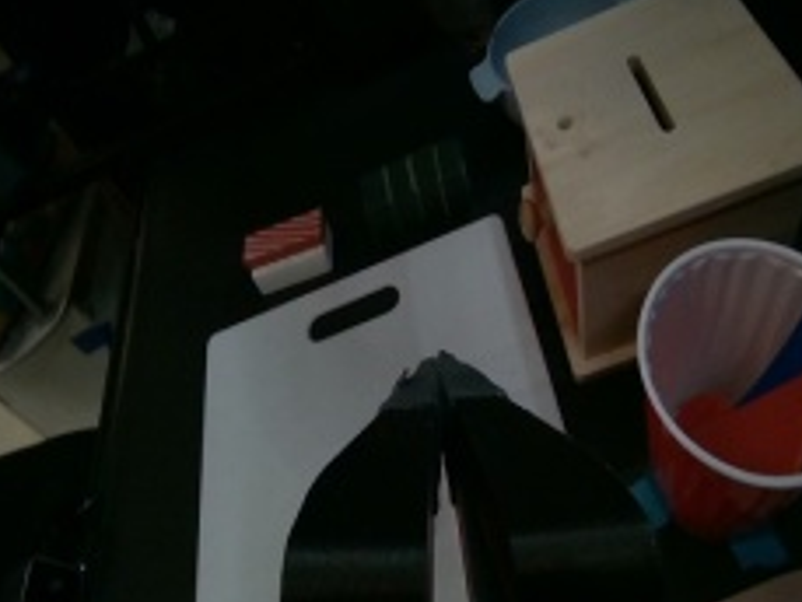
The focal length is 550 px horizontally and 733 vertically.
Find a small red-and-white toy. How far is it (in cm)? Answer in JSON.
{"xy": [285, 246], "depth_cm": 47.2}
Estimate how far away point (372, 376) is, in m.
0.42
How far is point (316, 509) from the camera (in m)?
0.08
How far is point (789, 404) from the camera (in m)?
0.24
